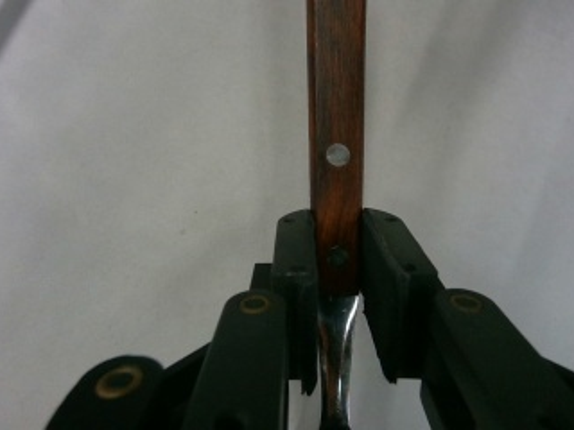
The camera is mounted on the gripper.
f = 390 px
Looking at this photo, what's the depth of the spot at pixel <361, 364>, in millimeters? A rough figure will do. 119 millimeters or so.
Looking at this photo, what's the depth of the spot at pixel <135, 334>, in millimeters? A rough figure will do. 118 millimeters or so.
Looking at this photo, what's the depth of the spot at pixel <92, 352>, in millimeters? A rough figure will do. 117 millimeters or so.
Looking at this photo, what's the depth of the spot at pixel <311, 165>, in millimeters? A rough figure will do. 91 millimeters or so.
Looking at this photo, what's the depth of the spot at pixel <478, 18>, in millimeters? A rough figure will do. 135 millimeters or so.
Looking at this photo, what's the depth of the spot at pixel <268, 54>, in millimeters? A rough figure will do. 130 millimeters or so.
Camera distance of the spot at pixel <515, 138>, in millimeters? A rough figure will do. About 130 millimeters.
